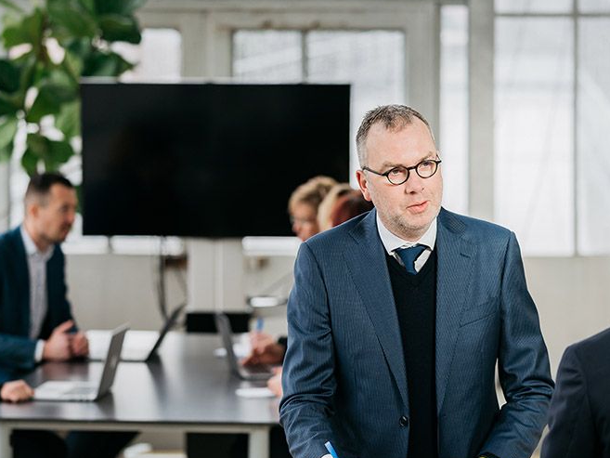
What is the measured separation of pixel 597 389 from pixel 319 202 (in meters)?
3.35

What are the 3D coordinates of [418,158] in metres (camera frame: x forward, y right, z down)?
(2.45, 0.23, -0.14)

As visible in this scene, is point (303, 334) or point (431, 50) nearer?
point (303, 334)

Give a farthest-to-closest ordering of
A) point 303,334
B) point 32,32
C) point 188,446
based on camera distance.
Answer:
point 32,32 → point 188,446 → point 303,334

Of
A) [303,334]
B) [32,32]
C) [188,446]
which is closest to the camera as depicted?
[303,334]

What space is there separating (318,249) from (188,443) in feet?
6.39

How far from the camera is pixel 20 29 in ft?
20.3

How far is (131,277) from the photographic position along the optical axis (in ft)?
22.8

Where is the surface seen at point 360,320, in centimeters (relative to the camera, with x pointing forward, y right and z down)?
(255, 12, 19)

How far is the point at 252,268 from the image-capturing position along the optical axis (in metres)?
6.91

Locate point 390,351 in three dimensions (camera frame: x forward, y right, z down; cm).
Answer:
(254, 18, 25)

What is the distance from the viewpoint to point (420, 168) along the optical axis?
96.4 inches

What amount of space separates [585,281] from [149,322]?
250 centimetres

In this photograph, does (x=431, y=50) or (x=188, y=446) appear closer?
(x=188, y=446)

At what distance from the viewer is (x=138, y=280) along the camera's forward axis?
6969mm

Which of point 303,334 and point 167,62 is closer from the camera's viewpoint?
point 303,334

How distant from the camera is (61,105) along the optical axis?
6257mm

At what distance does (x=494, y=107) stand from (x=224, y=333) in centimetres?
285

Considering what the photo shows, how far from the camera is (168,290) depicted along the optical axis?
22.8 feet

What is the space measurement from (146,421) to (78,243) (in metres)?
3.37

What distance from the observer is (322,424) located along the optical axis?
251 cm

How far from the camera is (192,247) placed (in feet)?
21.6

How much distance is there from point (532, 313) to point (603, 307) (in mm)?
4616
